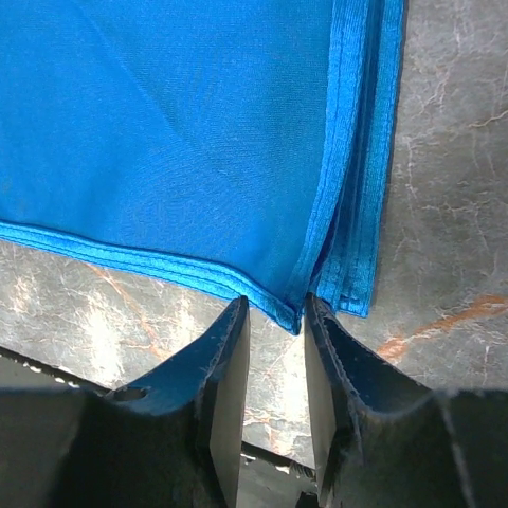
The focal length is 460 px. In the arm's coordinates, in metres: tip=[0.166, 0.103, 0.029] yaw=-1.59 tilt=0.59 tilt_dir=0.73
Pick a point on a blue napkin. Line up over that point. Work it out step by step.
Blue napkin: pixel (147, 137)
Going straight down, the gripper lands at: (296, 282)
Offset right in the picture: about -0.062 m
Offset up in the picture: about 0.046 m
Picture right, in the arm's axes = (cos(yaw), sin(yaw)) = (cos(-1.59), sin(-1.59)) = (-0.019, -1.000)
Picture up, in the arm's axes = (-sin(yaw), cos(yaw)) = (1.000, -0.019)
Move = offset right * picture right + offset up * picture up = -0.062 * (-0.019, -1.000) + 0.046 * (1.000, -0.019) = (0.047, 0.061) m
Goal = tip + move = (0.166, 0.103) + (0.047, 0.061) = (0.213, 0.164) m
Length of the move = sqrt(0.047^2 + 0.061^2) = 0.077 m
Lined up already (within 0.02 m)? 0.077 >= 0.02, so no
